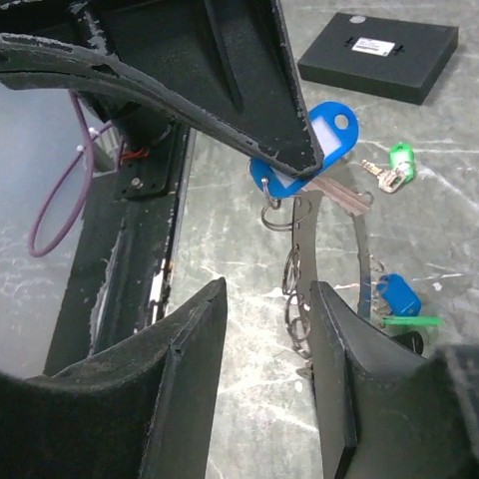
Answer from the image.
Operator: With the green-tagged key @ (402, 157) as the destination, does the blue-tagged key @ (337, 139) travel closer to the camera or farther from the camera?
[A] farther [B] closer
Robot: [A] farther
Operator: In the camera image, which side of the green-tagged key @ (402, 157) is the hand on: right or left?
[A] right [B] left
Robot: [B] left
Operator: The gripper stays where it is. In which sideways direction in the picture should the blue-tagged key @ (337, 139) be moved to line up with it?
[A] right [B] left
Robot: [B] left
